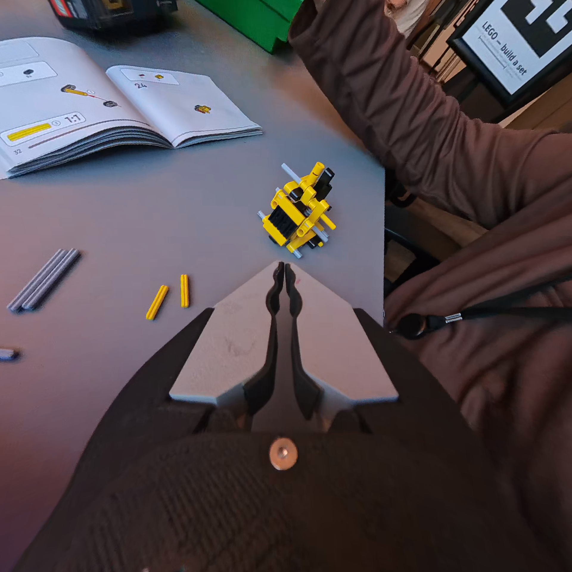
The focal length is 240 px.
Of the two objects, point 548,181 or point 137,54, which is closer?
point 137,54

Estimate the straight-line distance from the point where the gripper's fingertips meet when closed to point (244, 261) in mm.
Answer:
53

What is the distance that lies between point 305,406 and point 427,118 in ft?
1.311

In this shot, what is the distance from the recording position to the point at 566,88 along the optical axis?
12.097 ft

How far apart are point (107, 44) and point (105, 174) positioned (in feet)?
0.611

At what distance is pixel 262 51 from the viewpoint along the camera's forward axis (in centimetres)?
41.0

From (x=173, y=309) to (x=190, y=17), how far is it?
464 millimetres

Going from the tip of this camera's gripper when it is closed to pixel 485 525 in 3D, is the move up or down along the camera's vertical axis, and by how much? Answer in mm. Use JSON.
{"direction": "down", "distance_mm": 56}

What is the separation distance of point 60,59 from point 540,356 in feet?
1.424

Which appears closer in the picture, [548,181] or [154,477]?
[154,477]

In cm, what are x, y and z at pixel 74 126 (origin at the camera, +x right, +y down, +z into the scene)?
(-13.9, -10.5, 15.7)

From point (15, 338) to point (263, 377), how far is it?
132 mm

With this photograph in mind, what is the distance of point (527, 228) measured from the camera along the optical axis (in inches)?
10.69

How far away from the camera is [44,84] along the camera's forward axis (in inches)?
6.33

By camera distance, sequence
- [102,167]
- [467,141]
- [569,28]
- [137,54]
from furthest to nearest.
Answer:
[569,28] > [467,141] > [137,54] > [102,167]

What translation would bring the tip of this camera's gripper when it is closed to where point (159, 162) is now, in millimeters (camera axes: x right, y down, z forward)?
(-108, -91, 52)

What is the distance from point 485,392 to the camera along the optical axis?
0.691 ft

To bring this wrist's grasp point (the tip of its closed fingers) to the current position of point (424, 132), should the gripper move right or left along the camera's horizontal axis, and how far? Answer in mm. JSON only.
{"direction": "right", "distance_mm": 191}

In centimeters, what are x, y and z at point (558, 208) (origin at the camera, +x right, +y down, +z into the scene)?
(28.9, -8.2, 25.5)

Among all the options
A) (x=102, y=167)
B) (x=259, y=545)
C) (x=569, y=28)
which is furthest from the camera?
(x=569, y=28)

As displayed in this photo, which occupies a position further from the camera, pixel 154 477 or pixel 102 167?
pixel 102 167

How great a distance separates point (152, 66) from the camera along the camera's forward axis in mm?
262

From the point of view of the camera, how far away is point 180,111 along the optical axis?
235mm

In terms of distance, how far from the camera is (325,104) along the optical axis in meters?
0.418

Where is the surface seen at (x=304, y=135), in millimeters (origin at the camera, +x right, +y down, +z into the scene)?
(26, -211, 336)

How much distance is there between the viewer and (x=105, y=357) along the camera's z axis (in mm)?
127

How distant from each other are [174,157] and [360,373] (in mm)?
235
